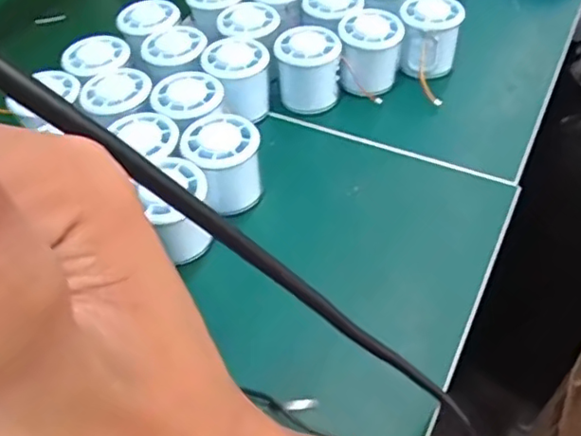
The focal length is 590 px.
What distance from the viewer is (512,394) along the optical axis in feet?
3.351

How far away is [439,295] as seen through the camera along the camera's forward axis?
40.8cm

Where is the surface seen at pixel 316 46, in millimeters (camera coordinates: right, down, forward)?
(22, -146, 506)

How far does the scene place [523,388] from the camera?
1028mm

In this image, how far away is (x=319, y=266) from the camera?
0.435 metres

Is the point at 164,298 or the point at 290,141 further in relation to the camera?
the point at 290,141

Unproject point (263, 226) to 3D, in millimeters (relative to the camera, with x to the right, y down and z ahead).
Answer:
(-20, 6, 459)

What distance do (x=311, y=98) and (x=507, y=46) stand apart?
20.9 cm

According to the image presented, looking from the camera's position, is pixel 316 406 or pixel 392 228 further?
pixel 392 228

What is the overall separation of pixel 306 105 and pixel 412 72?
11.1 centimetres

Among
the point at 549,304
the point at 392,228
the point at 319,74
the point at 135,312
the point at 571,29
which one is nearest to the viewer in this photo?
the point at 135,312

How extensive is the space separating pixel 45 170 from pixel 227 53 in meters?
0.420

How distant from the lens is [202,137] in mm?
440

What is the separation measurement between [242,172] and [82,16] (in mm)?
765

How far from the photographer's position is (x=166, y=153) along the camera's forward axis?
0.430 meters

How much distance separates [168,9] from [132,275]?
19.61 inches

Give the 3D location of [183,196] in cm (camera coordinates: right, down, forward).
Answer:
(-3.1, -0.6, 17.2)

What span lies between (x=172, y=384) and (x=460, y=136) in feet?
1.585

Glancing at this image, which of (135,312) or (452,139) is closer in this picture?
(135,312)

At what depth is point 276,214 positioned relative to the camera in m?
0.463

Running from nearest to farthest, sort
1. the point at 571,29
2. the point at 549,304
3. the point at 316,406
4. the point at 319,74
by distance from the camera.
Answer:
the point at 316,406, the point at 319,74, the point at 571,29, the point at 549,304

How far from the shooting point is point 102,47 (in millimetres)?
524

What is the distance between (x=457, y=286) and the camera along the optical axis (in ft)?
1.348
